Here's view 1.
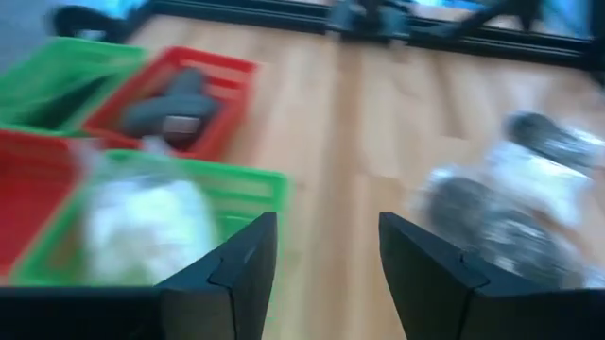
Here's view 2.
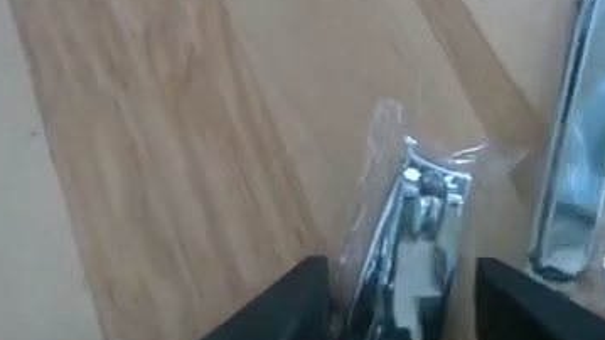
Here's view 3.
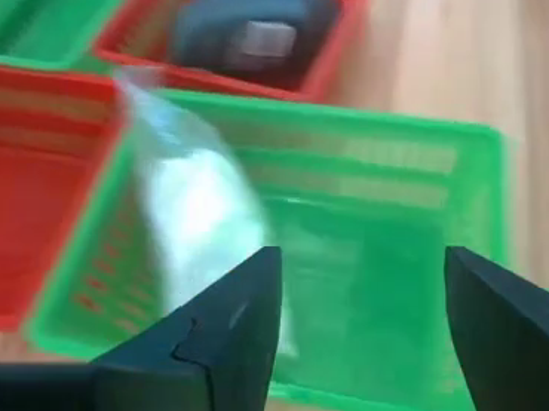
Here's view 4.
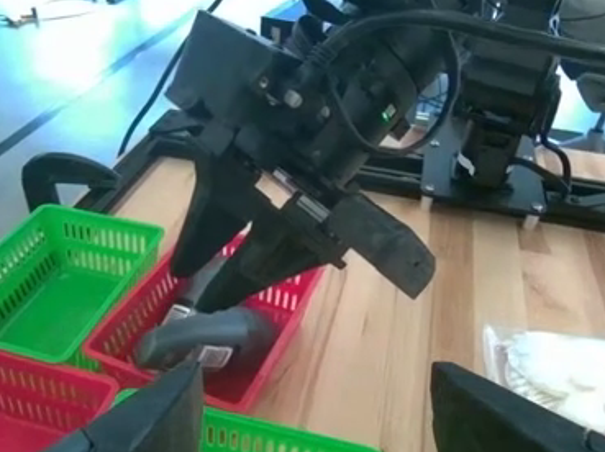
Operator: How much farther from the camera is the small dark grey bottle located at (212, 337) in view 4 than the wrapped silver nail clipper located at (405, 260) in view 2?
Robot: 240 mm.
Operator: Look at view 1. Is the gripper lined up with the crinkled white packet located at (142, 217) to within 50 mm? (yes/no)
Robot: No.
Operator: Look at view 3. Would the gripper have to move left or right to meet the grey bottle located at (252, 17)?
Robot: Left.
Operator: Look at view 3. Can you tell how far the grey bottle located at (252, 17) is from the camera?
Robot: 224 mm.
